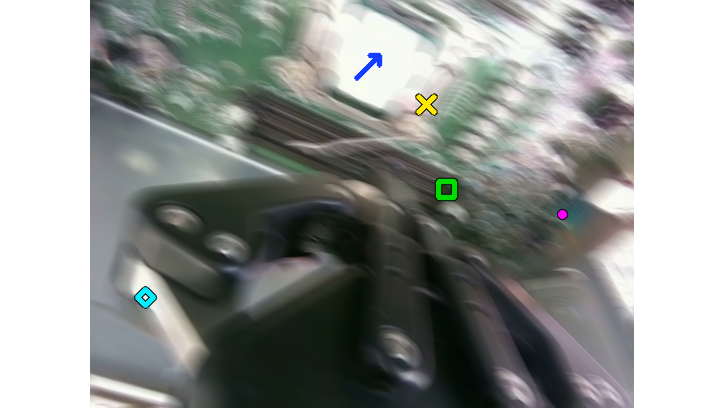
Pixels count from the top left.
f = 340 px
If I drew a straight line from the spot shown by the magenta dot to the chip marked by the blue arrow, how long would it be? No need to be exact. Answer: 6 in.
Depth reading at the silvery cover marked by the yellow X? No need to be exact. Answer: 7 in.
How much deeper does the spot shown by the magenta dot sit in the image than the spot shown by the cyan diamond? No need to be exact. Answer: 6 in.
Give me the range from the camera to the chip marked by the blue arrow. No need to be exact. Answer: 7 in.
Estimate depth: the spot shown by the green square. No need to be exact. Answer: 9 in.
